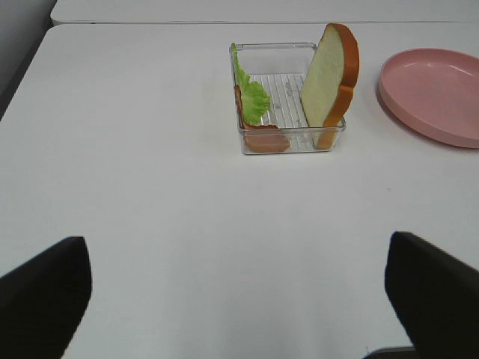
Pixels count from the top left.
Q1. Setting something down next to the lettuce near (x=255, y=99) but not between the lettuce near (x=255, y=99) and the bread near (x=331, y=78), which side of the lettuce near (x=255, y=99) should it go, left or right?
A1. left

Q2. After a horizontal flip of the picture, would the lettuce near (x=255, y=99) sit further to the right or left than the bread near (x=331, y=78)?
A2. right

